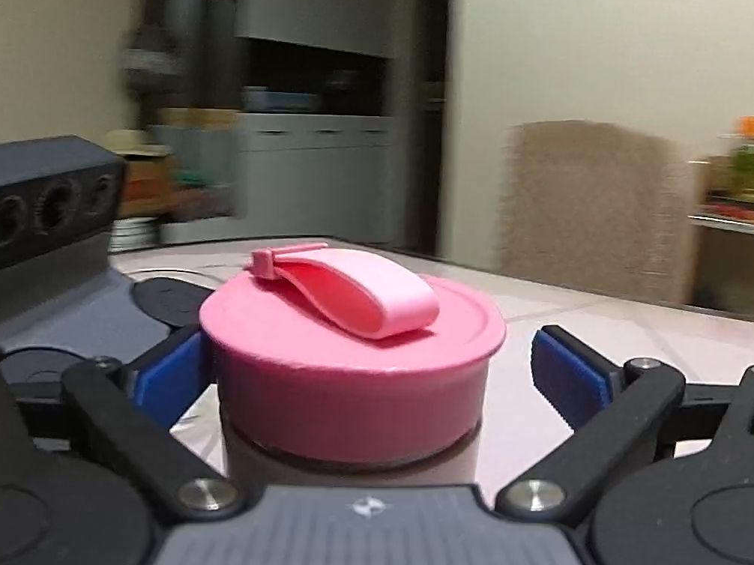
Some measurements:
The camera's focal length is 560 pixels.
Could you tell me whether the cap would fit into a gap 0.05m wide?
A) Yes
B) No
B
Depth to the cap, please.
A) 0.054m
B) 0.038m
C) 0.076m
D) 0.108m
D
